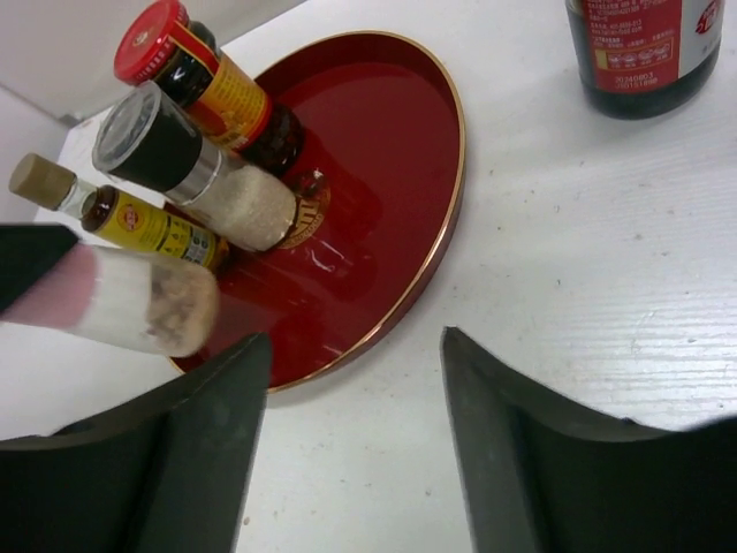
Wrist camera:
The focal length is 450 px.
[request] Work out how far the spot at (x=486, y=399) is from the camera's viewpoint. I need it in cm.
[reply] approx. 9.0 cm
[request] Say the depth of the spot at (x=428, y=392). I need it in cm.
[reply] approx. 25.5 cm
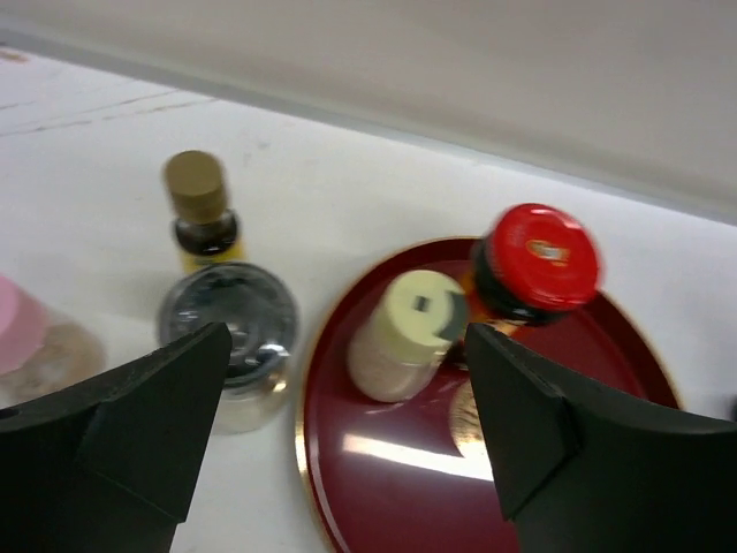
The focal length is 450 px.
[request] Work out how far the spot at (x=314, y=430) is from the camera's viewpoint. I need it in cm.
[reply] approx. 30.7 cm
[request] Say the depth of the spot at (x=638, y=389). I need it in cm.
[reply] approx. 37.2 cm
